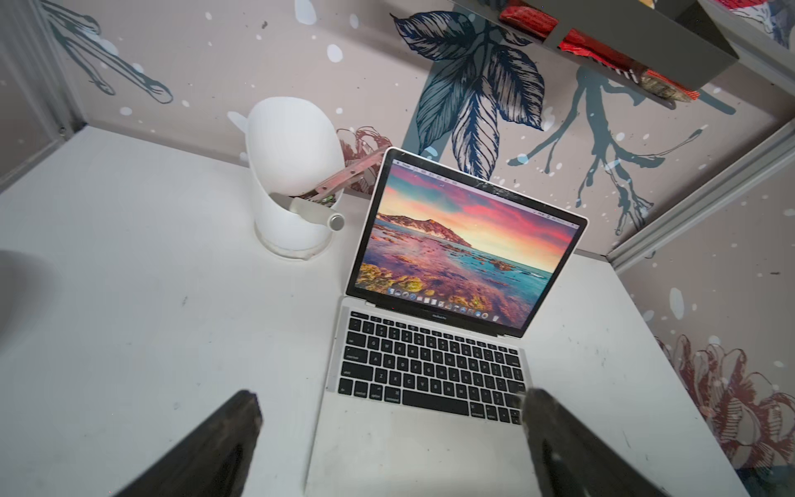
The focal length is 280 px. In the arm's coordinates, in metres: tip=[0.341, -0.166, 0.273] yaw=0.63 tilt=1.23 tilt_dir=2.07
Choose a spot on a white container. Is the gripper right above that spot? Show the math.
White container: pixel (292, 171)
Spot straight below the gripper: (304, 475)
Gap right in the image ≈ -0.091 m
Gap up in the image ≈ 0.304 m
Image right, in the arm's axes = (cos(yaw), sin(yaw)) = (cos(0.63), sin(0.63)) = (0.808, 0.589)
Image up, in the arm's axes = (-sin(yaw), cos(yaw)) = (-0.589, 0.808)
Move = gap right × image right + gap up × image up = -0.091 × (0.808, 0.589) + 0.304 × (-0.589, 0.808) = (-0.253, 0.192) m
Goal = tip + move = (0.341, -0.166) + (-0.253, 0.192) = (0.088, 0.026) m
Length of the move = √((-0.253)² + 0.192²) = 0.318 m
Lined up (within 0.02 m)? 0.318 ≥ 0.02, so no
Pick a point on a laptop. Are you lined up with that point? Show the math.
Laptop: pixel (430, 366)
Spot straight below the gripper: (304, 475)
Gap right in the image ≈ 0.147 m
Gap up in the image ≈ 0.115 m
Image right, in the arm's axes = (cos(yaw), sin(yaw)) = (cos(0.63), sin(0.63)) = (0.808, 0.589)
Image up, in the arm's axes = (-sin(yaw), cos(yaw)) = (-0.589, 0.808)
Move = gap right × image right + gap up × image up = 0.147 × (0.808, 0.589) + 0.115 × (-0.589, 0.808) = (0.051, 0.180) m
Goal = tip + move = (0.341, -0.166) + (0.051, 0.180) = (0.392, 0.014) m
Length of the move = √(0.051² + 0.180²) = 0.187 m
Lined up (within 0.02 m)? 0.187 ≥ 0.02, so no
